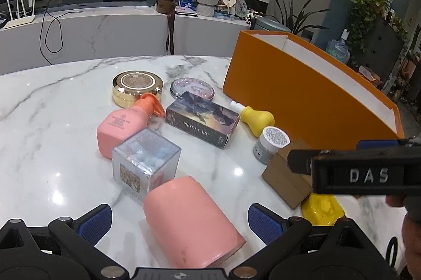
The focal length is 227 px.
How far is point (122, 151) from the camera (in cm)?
19.0
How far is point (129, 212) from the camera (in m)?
0.20
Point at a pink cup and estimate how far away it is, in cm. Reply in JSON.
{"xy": [192, 223], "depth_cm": 14.5}
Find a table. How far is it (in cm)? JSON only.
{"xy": [12, 132], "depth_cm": 24.0}
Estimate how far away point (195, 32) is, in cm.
126.2
